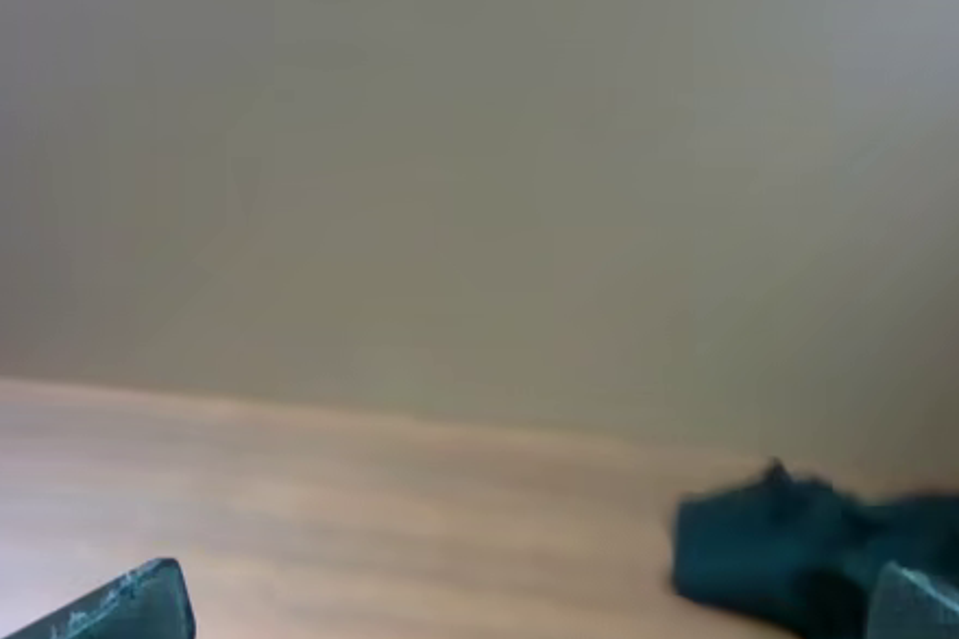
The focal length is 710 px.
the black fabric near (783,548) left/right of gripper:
right
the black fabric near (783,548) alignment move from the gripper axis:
0.144 m to the right, then 0.226 m down
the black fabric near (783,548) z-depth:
0.433 m
